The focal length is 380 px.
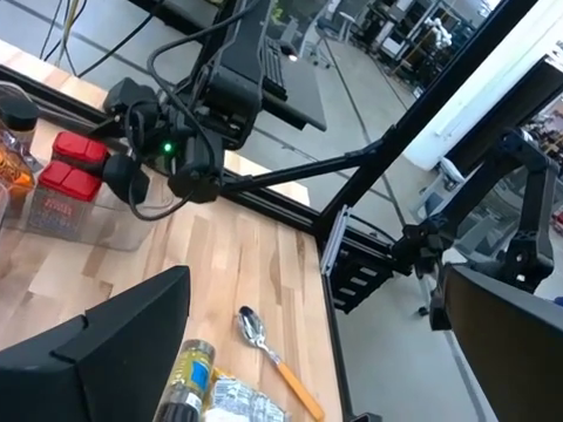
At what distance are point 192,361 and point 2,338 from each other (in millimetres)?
198

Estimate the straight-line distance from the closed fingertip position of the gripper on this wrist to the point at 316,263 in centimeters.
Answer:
68.2

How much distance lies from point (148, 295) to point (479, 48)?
2.268 ft

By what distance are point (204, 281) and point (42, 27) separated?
8.440ft

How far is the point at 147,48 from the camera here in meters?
2.927

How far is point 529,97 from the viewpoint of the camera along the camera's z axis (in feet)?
12.466

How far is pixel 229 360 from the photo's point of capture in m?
0.518

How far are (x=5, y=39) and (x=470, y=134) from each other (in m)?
4.099

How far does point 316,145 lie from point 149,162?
2.915 metres

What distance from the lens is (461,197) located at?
0.803 metres

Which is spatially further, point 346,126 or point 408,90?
point 408,90

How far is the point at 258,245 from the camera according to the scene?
2.377 feet

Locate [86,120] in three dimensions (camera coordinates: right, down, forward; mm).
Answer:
(-353, -164, 689)

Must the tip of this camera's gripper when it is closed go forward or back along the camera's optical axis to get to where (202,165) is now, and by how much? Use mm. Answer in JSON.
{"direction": "forward", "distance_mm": 329}

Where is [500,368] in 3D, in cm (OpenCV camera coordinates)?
(4.9, 3.5, 8.3)

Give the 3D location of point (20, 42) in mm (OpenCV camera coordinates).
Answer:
(-1473, -949, 2148)

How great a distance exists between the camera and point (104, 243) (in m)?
0.535

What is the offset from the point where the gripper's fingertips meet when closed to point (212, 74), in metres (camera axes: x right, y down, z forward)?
(-0.088, -0.173, 0.318)

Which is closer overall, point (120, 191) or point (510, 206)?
point (120, 191)

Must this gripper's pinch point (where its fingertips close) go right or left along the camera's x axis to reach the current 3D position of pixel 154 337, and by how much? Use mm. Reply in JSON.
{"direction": "left", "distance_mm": 39}

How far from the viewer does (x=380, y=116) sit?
15.464 ft

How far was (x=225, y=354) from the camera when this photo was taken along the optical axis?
52.2cm

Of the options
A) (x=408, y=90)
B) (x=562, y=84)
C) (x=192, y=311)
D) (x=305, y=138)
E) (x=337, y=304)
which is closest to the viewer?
(x=192, y=311)

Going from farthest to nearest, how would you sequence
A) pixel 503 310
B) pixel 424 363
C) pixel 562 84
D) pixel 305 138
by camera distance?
1. pixel 562 84
2. pixel 305 138
3. pixel 424 363
4. pixel 503 310

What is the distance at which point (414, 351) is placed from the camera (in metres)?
2.147

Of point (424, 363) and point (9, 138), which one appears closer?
point (9, 138)

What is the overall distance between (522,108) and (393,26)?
2.242m
